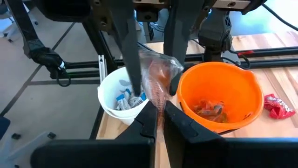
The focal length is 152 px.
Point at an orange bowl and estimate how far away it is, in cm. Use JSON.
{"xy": [216, 97], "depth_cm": 41.0}
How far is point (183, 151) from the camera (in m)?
0.06
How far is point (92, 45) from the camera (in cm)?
222.1
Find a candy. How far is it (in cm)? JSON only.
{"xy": [156, 77], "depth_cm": 9.9}
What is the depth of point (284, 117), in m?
0.38
